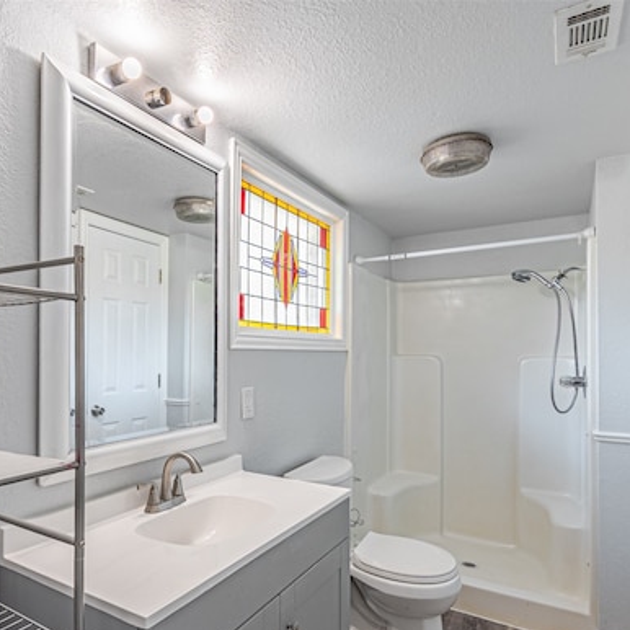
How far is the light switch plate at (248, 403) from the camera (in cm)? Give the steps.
Edges: (247, 386), (247, 420)
Real size: about 13.3 cm
Apparent size = 420 - 386 = 34 px
Focal length: about 500 px
Distance = focal length * real size / apparent size = 500 * 13.3 / 34 = 195.6 cm
